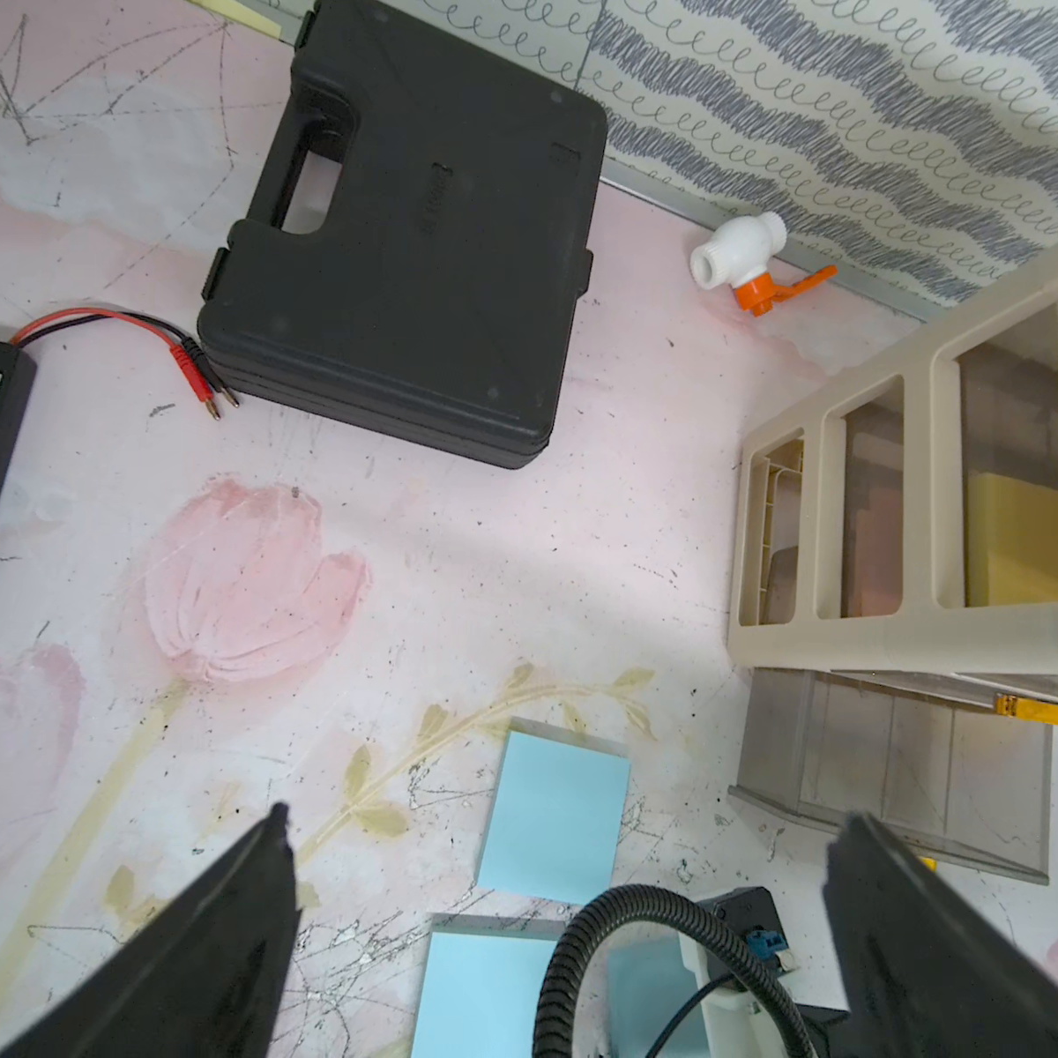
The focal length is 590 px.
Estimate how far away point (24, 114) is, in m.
0.34
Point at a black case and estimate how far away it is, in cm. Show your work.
Pixel: (391, 321)
Opposite edges: (359, 424), (469, 44)
Apparent size = sqrt((469 - 359)**2 + (424 - 44)**2) = 396 px
Physical size ~ 23.1 cm
Distance = focal length * physical size / apparent size = 590 * 23.1 / 396 = 34.4 cm
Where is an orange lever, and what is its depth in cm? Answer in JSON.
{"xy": [755, 295], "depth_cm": 45.2}
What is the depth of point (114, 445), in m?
0.32
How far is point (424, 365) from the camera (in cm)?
31.4
